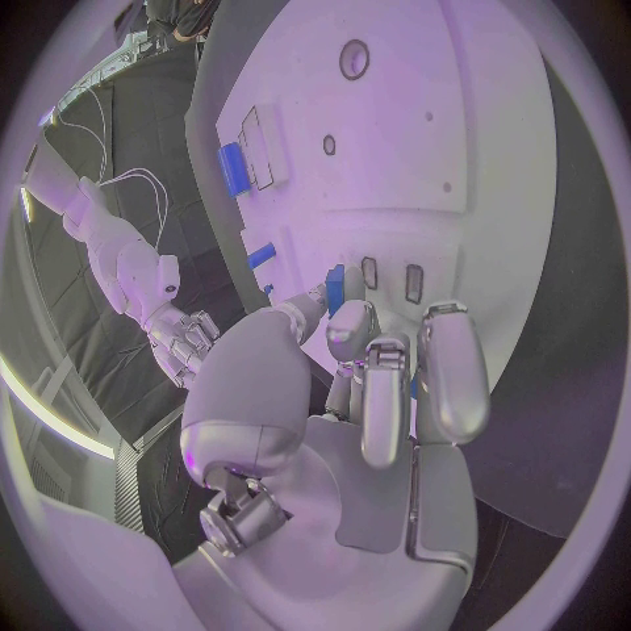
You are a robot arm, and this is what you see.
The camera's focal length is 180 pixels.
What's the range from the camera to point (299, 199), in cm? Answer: 16.6 cm
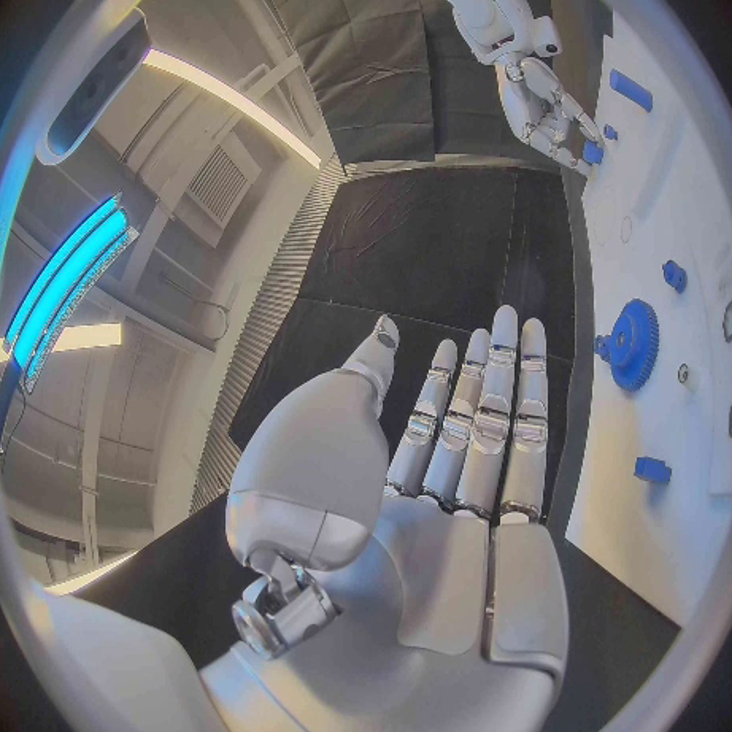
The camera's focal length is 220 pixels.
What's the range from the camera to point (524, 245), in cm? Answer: 63.5 cm
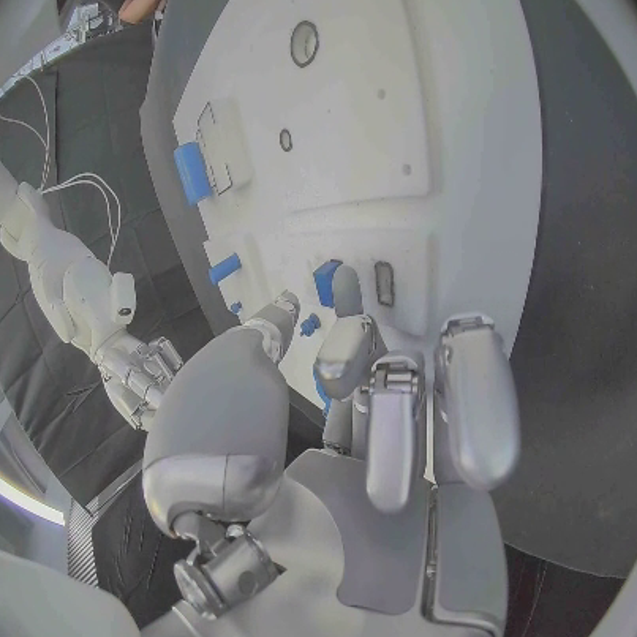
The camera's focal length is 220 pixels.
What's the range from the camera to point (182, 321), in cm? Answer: 109.1 cm
